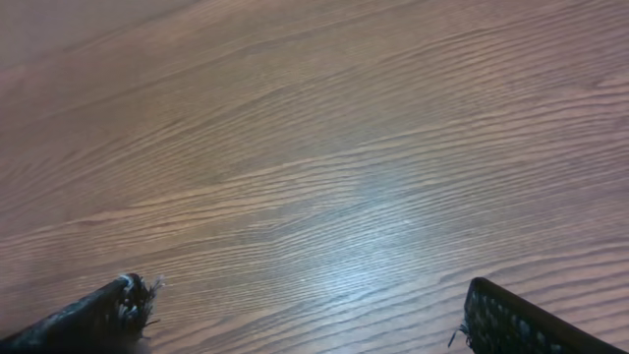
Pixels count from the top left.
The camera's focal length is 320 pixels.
The surface at x=171, y=248 appears at a camera distance of 389 millimeters.
Measured from the camera, the farther of the surface at x=506, y=94 and the surface at x=67, y=172 is the surface at x=67, y=172.
The range from the camera to the surface at x=569, y=215 is 304 millimeters.
Seen from the camera, the surface at x=379, y=318 lies at a depth of 307 millimeters.
The z-distance from the camera to the surface at x=278, y=147 is 410 millimeters.
